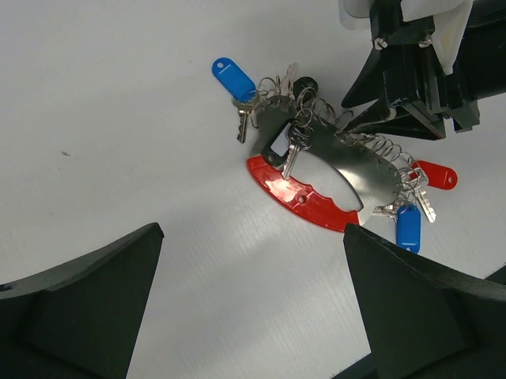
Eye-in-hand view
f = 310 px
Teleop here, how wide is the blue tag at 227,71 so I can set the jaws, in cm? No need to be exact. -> approximately 2 cm
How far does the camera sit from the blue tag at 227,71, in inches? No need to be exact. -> approximately 11 in
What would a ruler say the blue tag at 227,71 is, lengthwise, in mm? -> approximately 49 mm
